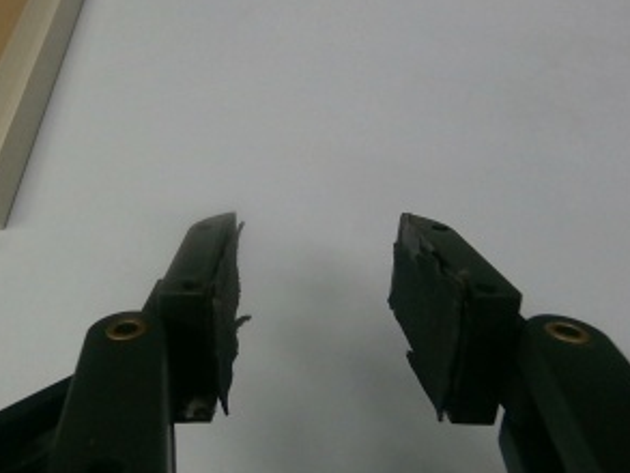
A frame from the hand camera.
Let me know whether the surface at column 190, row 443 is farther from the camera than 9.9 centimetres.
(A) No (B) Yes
B
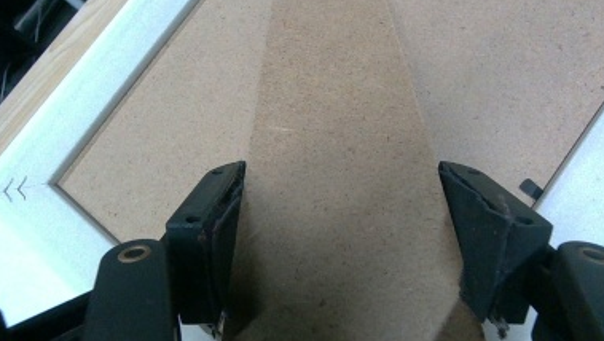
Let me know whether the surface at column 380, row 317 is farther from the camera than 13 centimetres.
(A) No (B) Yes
A
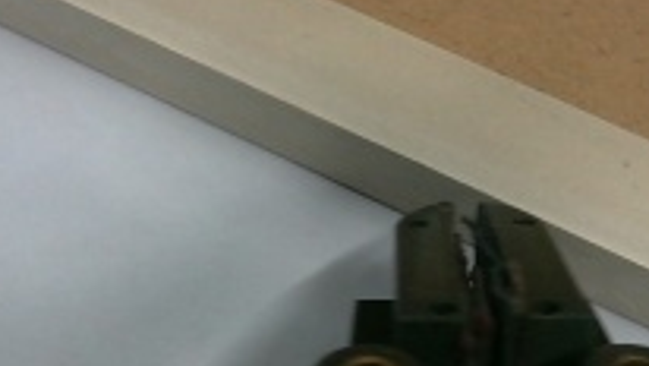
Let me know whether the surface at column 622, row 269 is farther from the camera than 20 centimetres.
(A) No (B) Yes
A
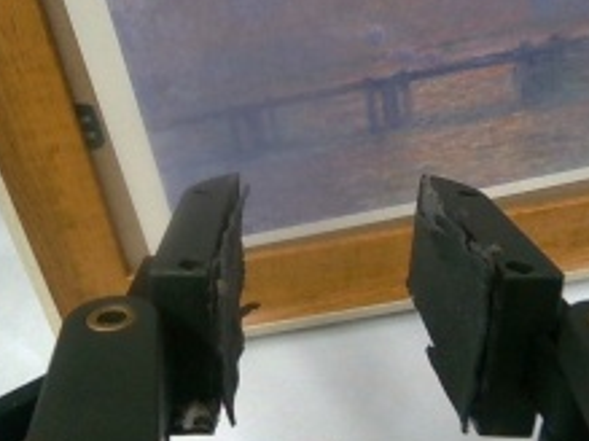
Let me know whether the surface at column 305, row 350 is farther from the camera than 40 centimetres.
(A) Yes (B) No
B
